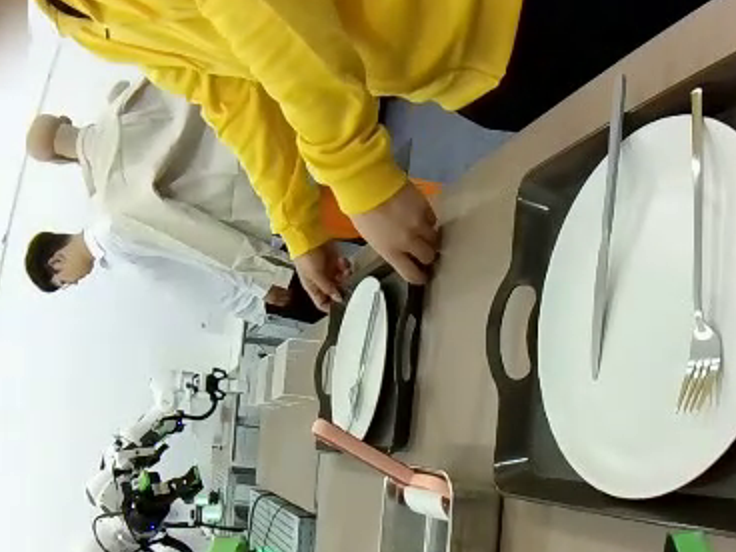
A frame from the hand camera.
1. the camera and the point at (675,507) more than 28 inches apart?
no
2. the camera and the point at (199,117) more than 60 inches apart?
yes
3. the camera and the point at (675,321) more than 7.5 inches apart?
yes
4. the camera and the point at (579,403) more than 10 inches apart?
yes
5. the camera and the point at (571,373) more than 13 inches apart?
yes
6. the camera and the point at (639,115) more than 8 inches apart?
yes
